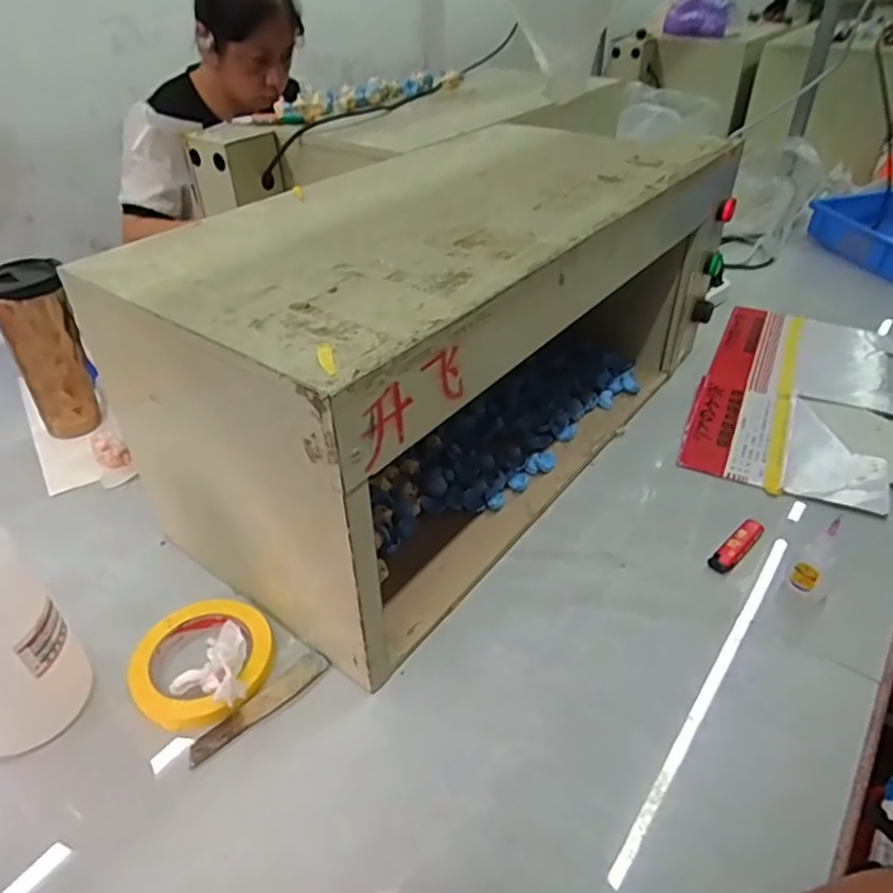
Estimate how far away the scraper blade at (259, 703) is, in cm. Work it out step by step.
Endpoints: (189, 764), (323, 657)
Physical span ≈ 13.3 cm
Span in the image = sqrt((323 - 189)^2 + (764 - 657)^2) = 171 px
Focal length ≈ 640 px
Depth = focal length * physical span / span in the image = 640 * 13.3 / 171 = 49.8 cm
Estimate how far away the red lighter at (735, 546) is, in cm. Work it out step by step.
Endpoints: (759, 522), (714, 571)
Physical span ≈ 6.4 cm
Span in the image = sqrt((759 - 714)^2 + (571 - 522)^2) = 67 px
Depth = focal length * physical span / span in the image = 640 * 6.4 / 67 = 61.1 cm
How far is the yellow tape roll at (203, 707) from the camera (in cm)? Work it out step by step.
Endpoints: (128, 664), (272, 664)
Physical span ≈ 11.7 cm
Span in the image = 272 - 128 = 144 px
Depth = focal length * physical span / span in the image = 640 * 11.7 / 144 = 52.0 cm
